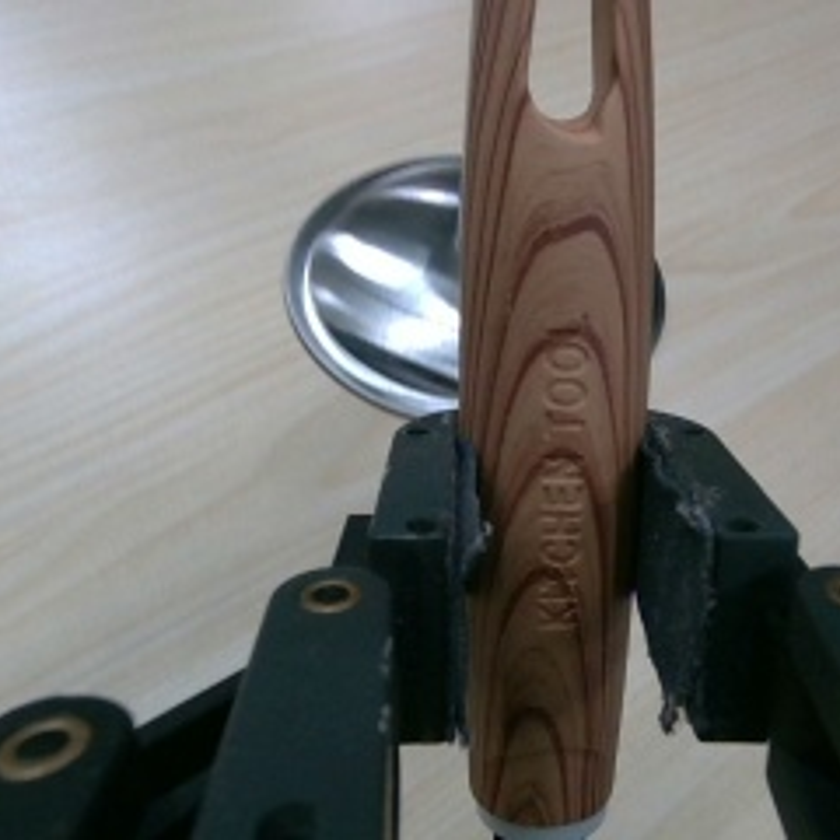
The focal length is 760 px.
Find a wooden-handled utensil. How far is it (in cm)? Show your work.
Pixel: (554, 351)
Edge pixels: (460, 415), (645, 418)
Size in the image = sqrt((645 - 460)^2 + (418 - 415)^2) = 185 px
True size: about 2.4 cm
Distance from the camera = focal length * true size / size in the image = 760 * 2.4 / 185 = 9.9 cm
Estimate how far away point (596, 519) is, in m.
0.097
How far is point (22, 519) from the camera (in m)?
0.224
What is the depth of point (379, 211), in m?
0.315
